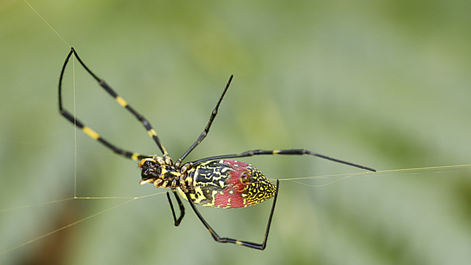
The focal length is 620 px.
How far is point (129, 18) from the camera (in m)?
0.195
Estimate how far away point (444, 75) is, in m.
0.164
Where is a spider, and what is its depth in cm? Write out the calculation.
Pixel: (195, 174)
Opposite edges: (58, 103), (372, 169)
Span in the image = √((372 − 58)² + (169 − 103)²) = 321 px
Physical span ≈ 7.8 cm
Depth = focal length × physical span ÷ span in the image = 620 × 7.8 ÷ 321 = 15.1 cm
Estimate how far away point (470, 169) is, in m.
0.151
